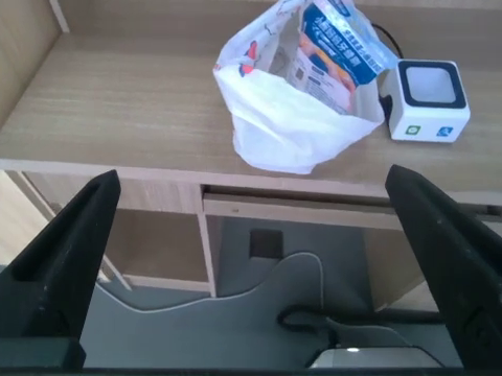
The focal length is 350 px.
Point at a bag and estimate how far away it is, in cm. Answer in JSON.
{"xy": [293, 134], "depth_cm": 43.8}
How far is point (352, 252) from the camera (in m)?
1.17
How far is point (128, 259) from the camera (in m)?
1.04
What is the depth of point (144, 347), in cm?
103.5
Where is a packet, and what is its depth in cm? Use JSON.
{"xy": [343, 56], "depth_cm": 42.9}
